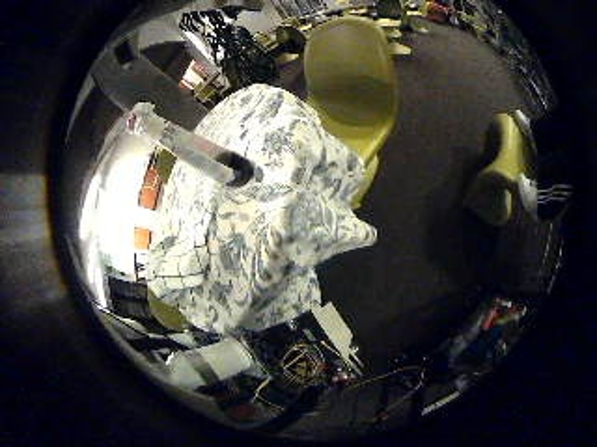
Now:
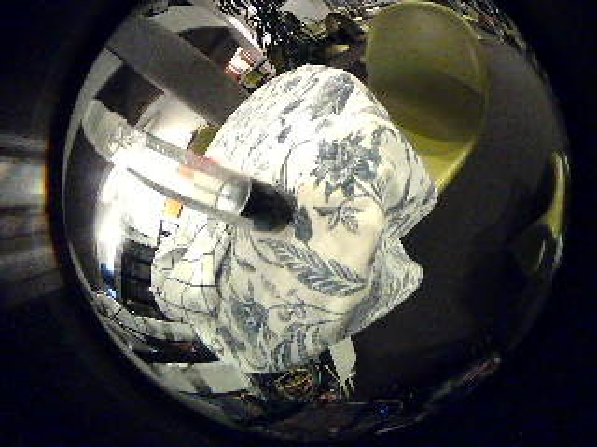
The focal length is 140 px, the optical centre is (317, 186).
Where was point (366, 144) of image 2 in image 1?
[286, 129]
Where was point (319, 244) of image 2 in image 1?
[268, 179]
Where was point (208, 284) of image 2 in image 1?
[200, 244]
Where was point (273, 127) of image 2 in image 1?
[236, 131]
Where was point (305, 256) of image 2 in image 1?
[261, 187]
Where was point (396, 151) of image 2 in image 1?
[308, 132]
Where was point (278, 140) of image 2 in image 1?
[240, 138]
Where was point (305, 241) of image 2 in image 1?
[260, 181]
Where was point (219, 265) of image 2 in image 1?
[207, 228]
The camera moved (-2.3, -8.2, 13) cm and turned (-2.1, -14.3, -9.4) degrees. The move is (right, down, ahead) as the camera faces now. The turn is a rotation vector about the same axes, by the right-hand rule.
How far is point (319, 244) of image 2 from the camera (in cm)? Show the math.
Same point in image 1: (268, 179)
Lens distortion: small
With the camera's turn undone = (268, 179) rotated by (2.1, 14.3, 9.4) degrees = (307, 170)
Parallax in y = 170 − 244 = -74 px
Pixels from centre = 170 − 186 = -16 px
Depth = (focal length × move down − pixels from centre × move ahead) ÷ parallax = (140 × (-8.2) − (-16) × 13) ÷ (-74) = (-1148 − (-208)) ÷ (-74) = -940 ÷ (-74) = 12.7 cm
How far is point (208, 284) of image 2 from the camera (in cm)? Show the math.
Same point in image 1: (200, 244)
Lens distortion: too large to triangulate
Estimated depth ≈ 15.9 cm
